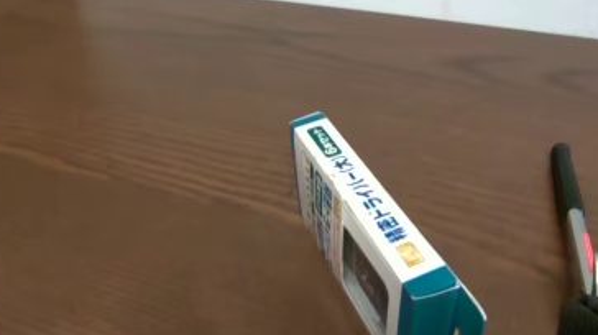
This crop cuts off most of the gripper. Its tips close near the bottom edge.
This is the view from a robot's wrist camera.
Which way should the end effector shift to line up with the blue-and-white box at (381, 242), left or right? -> right
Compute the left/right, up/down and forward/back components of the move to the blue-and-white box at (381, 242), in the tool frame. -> 1.5 inches to the right / 2.7 inches down / 4.4 inches forward
